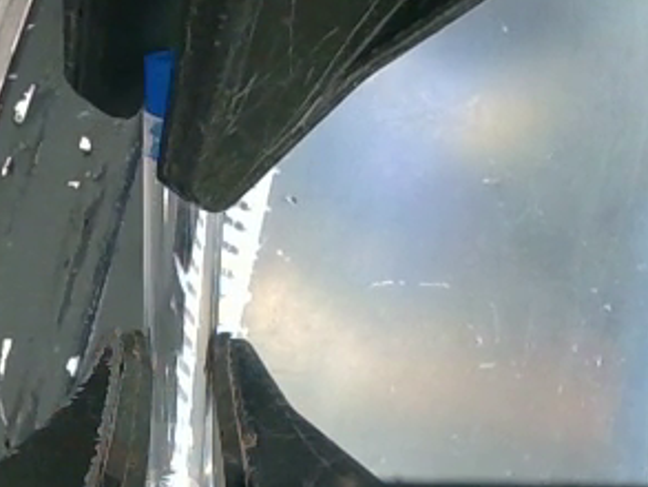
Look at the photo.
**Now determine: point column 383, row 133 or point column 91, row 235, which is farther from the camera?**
point column 383, row 133

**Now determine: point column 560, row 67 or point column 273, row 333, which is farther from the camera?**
point column 560, row 67

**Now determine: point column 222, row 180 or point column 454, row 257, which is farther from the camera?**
point column 454, row 257

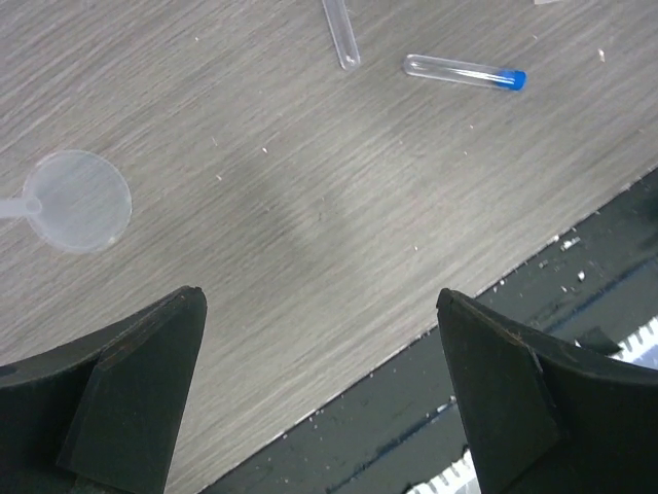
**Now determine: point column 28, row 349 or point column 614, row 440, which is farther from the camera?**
point column 28, row 349

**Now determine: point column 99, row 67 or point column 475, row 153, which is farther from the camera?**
point column 475, row 153

